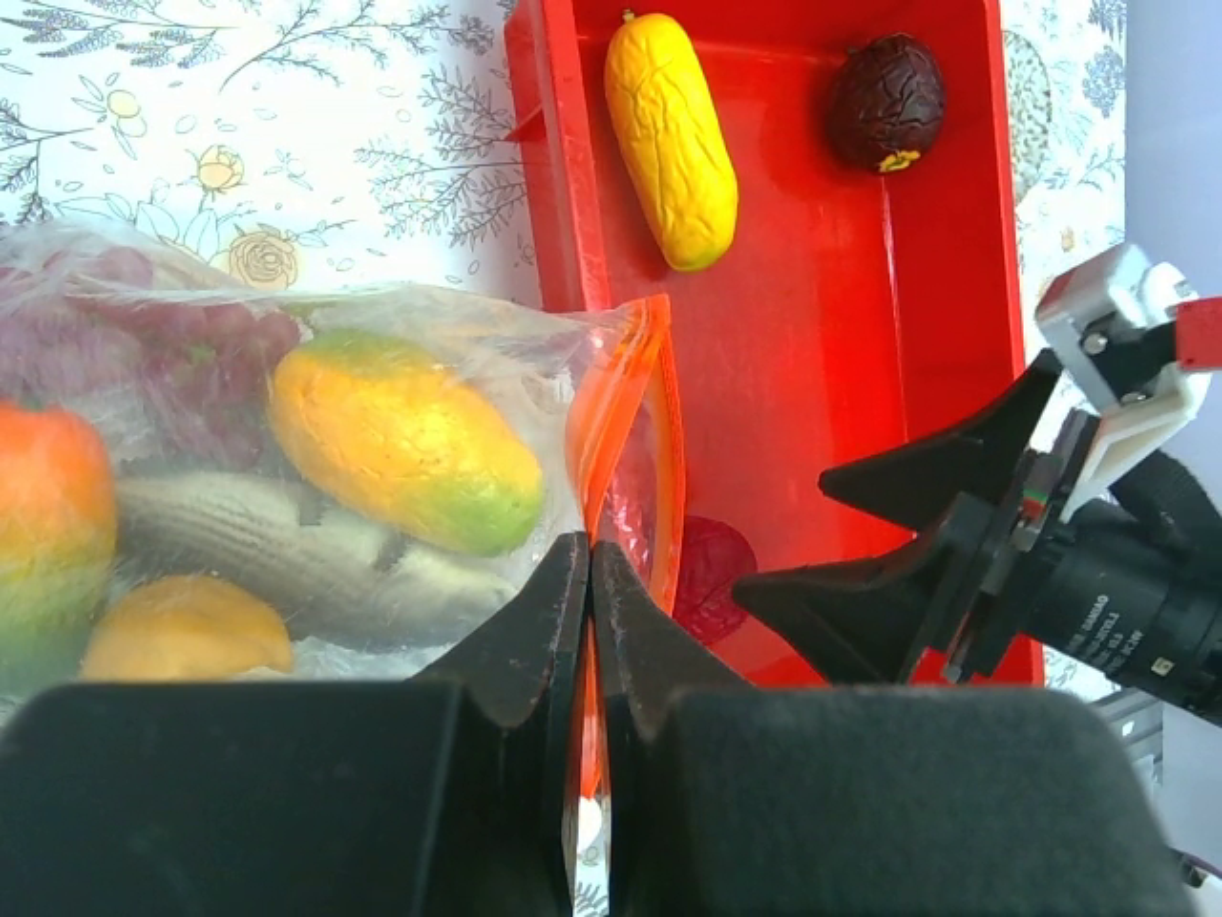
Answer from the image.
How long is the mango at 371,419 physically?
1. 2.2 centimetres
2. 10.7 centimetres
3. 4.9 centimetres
2. 10.7 centimetres

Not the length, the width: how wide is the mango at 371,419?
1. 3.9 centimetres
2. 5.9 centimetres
2. 5.9 centimetres

